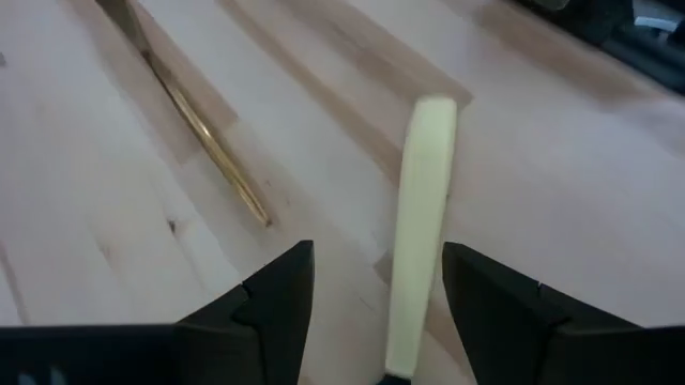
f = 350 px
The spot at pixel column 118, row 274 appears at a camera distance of 0.150 metres.
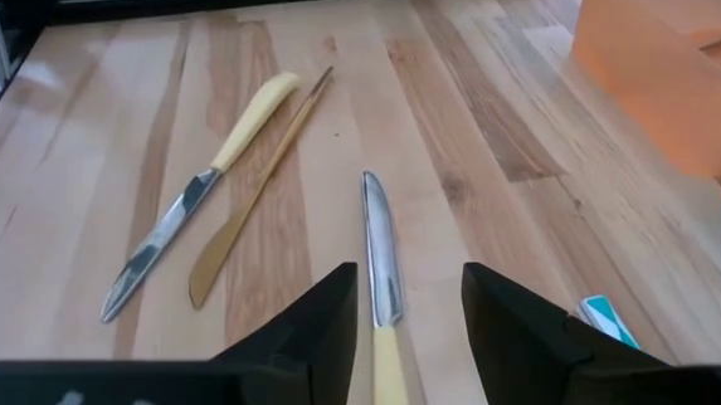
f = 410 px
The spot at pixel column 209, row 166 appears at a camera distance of 0.277 metres.
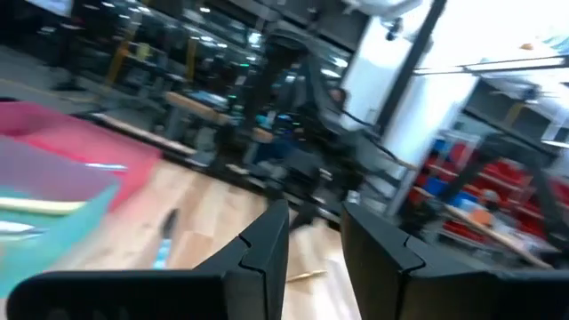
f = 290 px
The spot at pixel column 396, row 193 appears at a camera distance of 3.800 metres.
